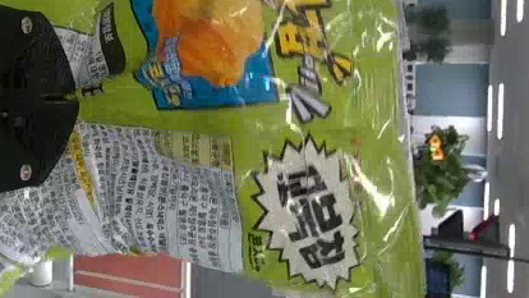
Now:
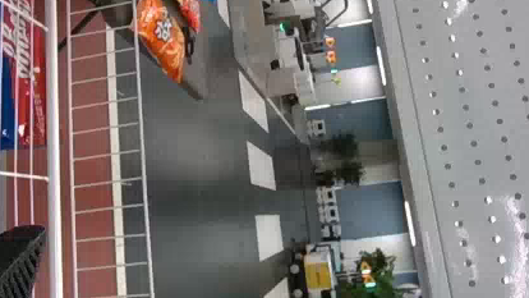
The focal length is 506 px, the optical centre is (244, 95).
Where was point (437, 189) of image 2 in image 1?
out of view
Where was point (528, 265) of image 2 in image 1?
out of view
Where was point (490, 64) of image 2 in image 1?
out of view
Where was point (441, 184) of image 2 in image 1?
out of view
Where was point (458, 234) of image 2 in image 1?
out of view
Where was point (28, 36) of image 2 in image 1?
out of view
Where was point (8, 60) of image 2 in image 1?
out of view
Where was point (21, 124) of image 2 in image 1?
out of view
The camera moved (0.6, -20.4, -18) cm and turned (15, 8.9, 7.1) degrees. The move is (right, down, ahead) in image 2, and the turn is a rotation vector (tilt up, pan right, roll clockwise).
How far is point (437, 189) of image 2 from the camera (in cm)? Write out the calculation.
Same point in image 1: out of view, so can't triangulate
Depth by eye ≈ 42.6 cm
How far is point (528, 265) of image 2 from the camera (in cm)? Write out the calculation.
Same point in image 1: out of view, so can't triangulate
Depth by eye ≈ 40.2 cm
